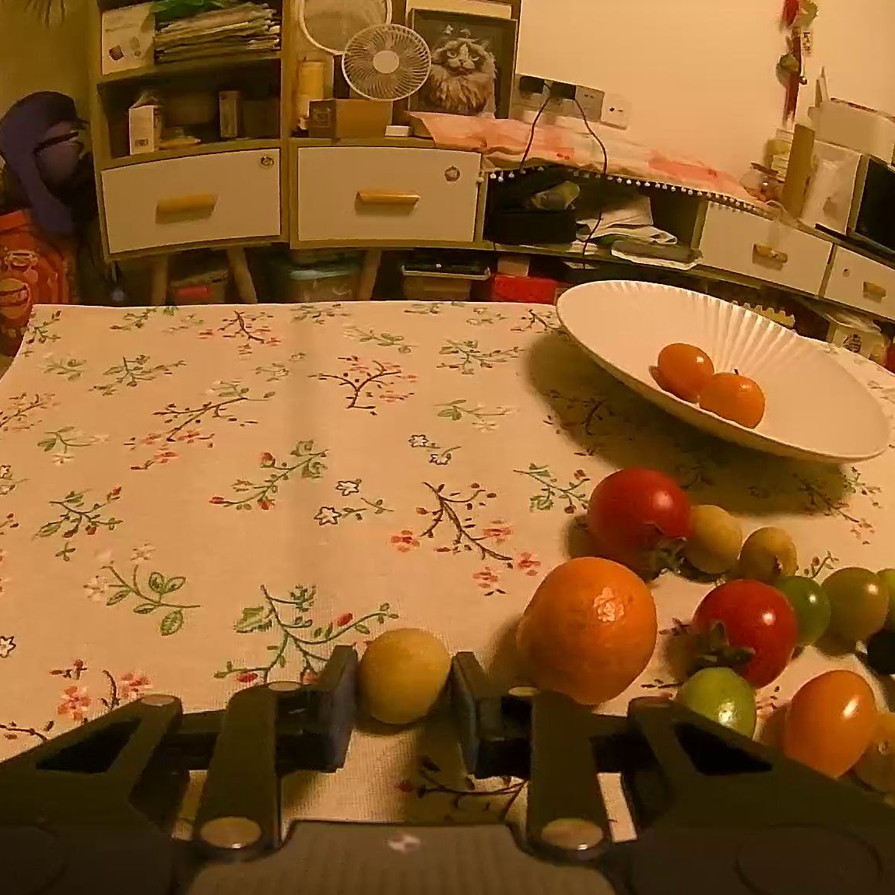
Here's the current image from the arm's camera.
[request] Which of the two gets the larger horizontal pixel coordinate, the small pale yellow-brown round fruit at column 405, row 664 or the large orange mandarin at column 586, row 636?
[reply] the large orange mandarin
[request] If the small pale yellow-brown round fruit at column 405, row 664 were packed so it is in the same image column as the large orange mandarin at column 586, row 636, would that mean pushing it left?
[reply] no
